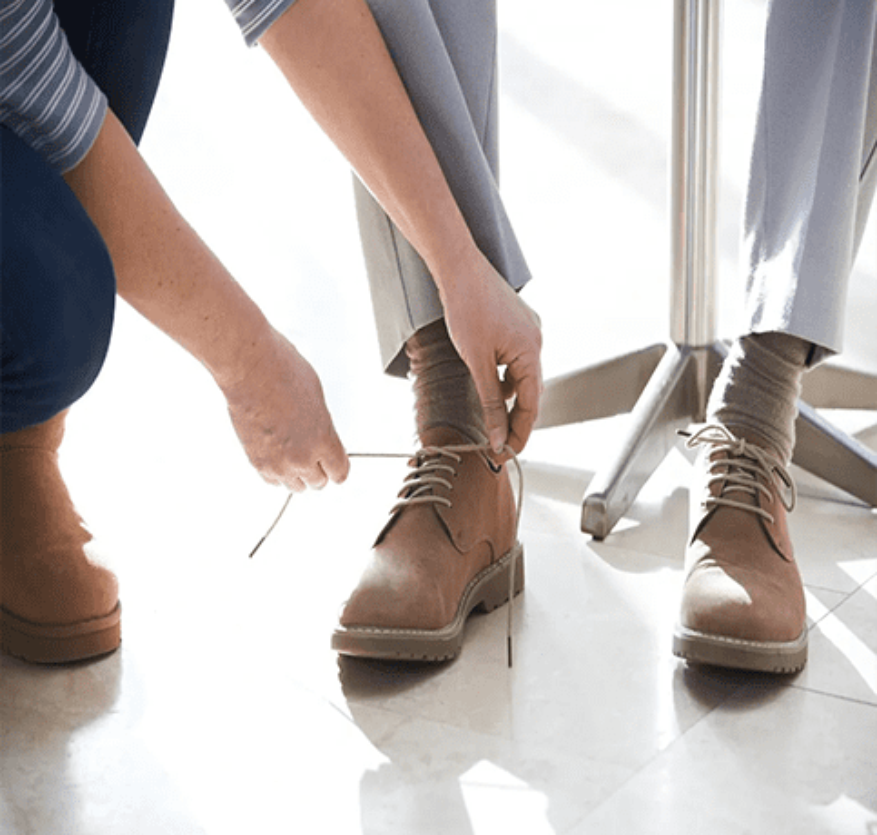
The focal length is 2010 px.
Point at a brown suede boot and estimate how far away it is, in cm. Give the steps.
Location: (741, 561)
Opposite edges: (727, 427), (748, 668)
Span in the image = √((748 - 727)² + (668 - 427)²) = 242 px
Actual span ≈ 23.4 cm
Depth = focal length × actual span / span in the image = 2010 × 23.4 / 242 = 194.4 cm
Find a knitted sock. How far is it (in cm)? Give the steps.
Location: (761, 389)
Opposite edges: (750, 438), (770, 333)
Span in the image = √((770 - 750)² + (438 - 333)²) = 107 px
Actual span ≈ 11.0 cm
Depth = focal length × actual span / span in the image = 2010 × 11.0 / 107 = 206.6 cm
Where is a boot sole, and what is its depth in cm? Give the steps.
Location: (445, 636)
Opposite edges: (342, 654), (523, 578)
Span in the image = √((523 - 342)² + (654 - 578)²) = 196 px
Actual span ≈ 18.7 cm
Depth = focal length × actual span / span in the image = 2010 × 18.7 / 196 = 191.8 cm
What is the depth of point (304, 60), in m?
1.798
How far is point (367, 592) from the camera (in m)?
1.927
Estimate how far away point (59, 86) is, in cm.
161.2
